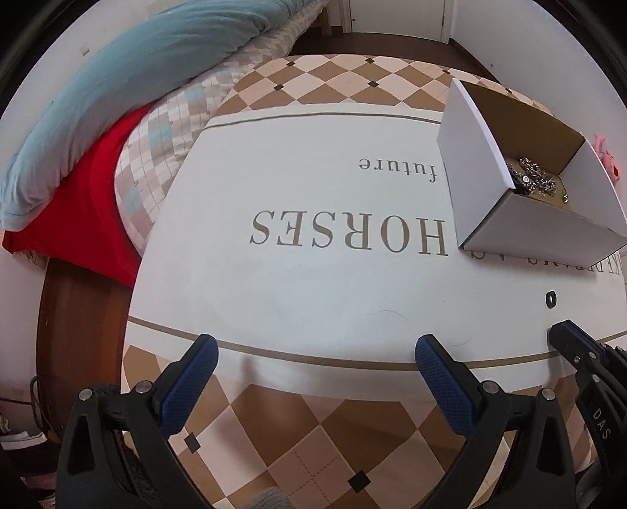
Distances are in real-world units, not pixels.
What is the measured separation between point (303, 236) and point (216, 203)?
86 millimetres

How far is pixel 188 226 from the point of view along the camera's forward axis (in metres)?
0.185

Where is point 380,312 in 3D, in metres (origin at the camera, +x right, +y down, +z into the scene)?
(0.040, 0.028, 0.142)

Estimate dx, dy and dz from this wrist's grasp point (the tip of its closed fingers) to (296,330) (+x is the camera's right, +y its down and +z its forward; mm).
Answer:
(-11, 5, 14)

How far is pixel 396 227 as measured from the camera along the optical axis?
0.524ft

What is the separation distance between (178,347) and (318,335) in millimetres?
105

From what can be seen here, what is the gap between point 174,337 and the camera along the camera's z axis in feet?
0.502

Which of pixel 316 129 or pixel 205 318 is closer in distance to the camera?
pixel 205 318

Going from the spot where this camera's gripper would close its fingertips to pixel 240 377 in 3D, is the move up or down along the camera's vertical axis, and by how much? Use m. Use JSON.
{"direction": "down", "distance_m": 0.037}

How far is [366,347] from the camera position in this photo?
0.136 metres

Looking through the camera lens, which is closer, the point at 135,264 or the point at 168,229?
the point at 168,229

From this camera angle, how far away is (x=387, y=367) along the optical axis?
130mm

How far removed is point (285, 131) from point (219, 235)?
0.122 m

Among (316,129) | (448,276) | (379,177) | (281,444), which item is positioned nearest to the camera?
(281,444)

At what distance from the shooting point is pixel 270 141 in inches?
8.14

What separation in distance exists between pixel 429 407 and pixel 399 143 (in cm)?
20.8

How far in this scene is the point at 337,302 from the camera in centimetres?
14.7

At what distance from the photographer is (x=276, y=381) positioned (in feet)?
0.443

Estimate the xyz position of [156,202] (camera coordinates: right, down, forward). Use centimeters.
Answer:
(-17.1, -6.9, 21.2)

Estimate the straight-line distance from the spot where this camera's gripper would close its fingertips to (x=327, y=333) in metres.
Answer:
0.015

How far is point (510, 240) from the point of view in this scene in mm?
121

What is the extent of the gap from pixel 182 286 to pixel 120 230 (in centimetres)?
16.0

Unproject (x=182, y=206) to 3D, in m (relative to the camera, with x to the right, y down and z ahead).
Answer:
(-0.124, -0.055, 0.195)

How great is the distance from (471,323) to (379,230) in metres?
0.090

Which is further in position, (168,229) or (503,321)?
(168,229)

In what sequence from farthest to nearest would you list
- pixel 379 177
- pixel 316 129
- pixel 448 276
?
pixel 316 129
pixel 379 177
pixel 448 276

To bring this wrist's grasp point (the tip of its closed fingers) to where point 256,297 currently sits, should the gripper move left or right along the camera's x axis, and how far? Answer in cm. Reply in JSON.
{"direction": "left", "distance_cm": 3.9}
